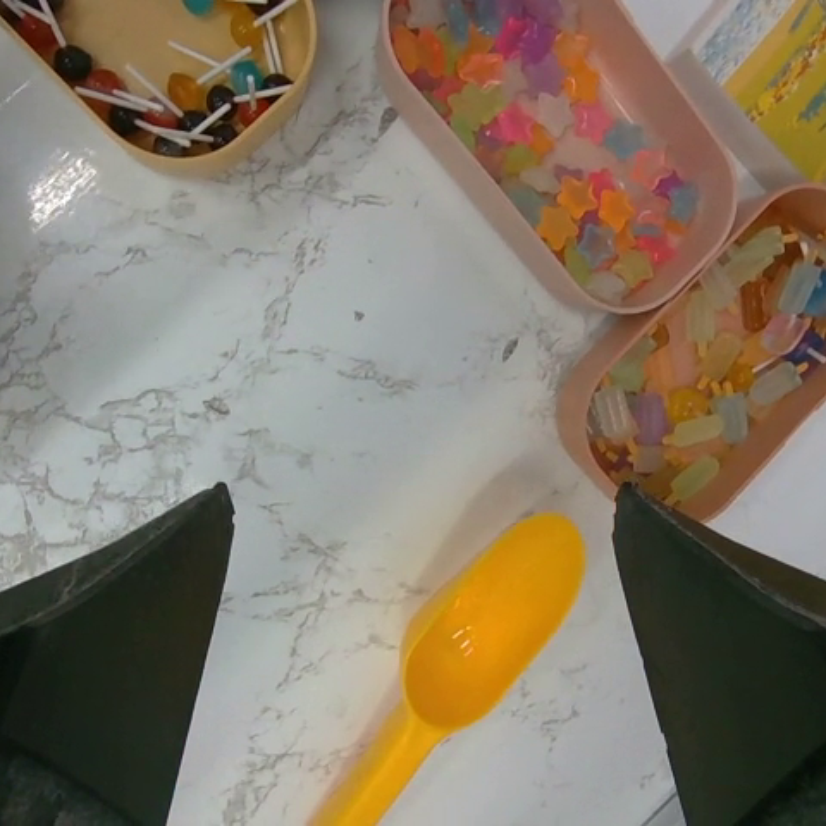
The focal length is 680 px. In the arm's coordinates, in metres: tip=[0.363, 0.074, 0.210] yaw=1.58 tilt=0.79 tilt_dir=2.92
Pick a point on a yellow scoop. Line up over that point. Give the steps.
Yellow scoop: pixel (474, 637)
Spot straight below the gripper: (339, 418)
Gap right in the picture ~ 0.067 m
Gap up in the picture ~ -0.118 m
Picture right, in the arm's axes = (cos(yaw), sin(yaw)) = (cos(1.58), sin(1.58)) = (-0.009, 1.000)
Picture up, in the arm's axes = (-sin(yaw), cos(yaw)) = (-1.000, -0.009)
Move = gap right * picture right + gap up * picture up = 0.067 * (-0.009, 1.000) + (-0.118) * (-1.000, -0.009) = (0.117, 0.068) m
Target = tip + move = (0.363, 0.074) + (0.117, 0.068) = (0.480, 0.142) m
Distance to move = sqrt(0.117**2 + 0.068**2) = 0.135 m
Lined up before moving (within 0.02 m)? 0.135 >= 0.02, so no
